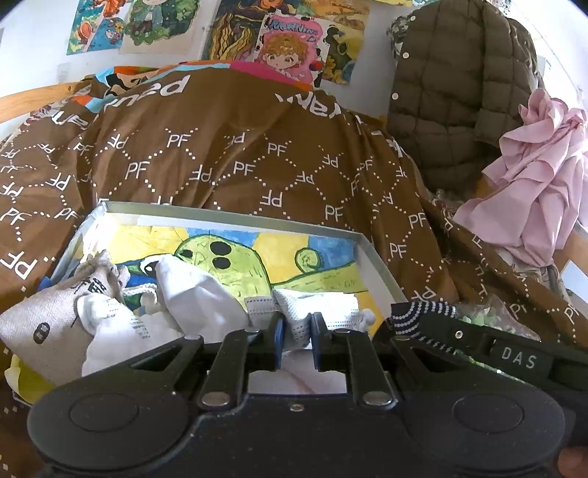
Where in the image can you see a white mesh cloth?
[323, 304]

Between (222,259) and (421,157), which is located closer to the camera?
(222,259)

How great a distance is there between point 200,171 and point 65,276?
9.55 inches

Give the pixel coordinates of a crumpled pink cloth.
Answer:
(533,192)

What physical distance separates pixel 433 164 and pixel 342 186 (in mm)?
341

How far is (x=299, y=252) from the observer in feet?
1.17

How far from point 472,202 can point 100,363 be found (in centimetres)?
62.0

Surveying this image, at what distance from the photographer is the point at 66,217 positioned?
0.771ft

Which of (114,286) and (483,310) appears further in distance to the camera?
(483,310)

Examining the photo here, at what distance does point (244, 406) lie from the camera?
0.06 metres

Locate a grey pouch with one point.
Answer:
(47, 313)

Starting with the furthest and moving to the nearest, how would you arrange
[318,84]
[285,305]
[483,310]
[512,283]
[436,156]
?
1. [318,84]
2. [436,156]
3. [512,283]
4. [483,310]
5. [285,305]

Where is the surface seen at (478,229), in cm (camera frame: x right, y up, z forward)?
(34.2, 4.6, 44.0)

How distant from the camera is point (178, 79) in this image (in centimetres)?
43.4

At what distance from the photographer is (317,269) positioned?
1.145ft

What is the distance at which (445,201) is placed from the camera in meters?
0.58

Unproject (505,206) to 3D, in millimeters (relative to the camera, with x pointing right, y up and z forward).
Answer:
(388, 88, 401)

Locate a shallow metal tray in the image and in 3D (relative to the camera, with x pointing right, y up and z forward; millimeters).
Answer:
(228, 217), at (-86, 45, 334)

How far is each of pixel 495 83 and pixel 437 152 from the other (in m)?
0.27

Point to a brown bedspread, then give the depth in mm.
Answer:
[238,158], 404 mm

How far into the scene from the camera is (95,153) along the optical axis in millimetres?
309

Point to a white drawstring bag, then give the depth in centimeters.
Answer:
[191, 290], 18.2 centimeters

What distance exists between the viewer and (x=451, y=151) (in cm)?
57.7
